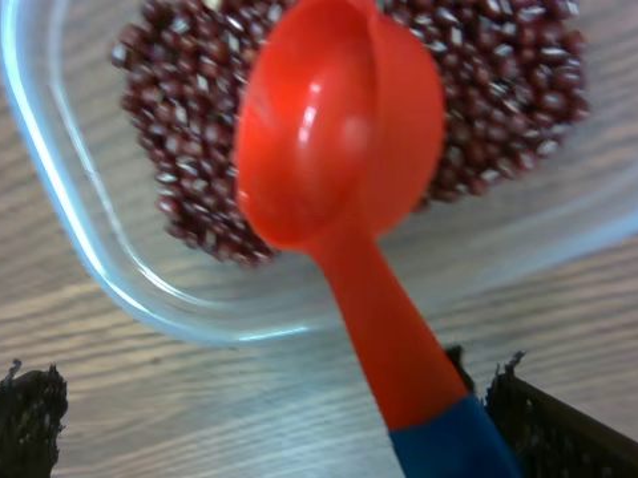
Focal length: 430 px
How much distance separates the camera from the point at (0, 174)? -> approximately 0.177 m
Say how far the point at (600, 128) is from the point at (496, 412). -> approximately 0.123 m
Estimate the distance from the camera to the point at (428, 283). -> approximately 0.182 m
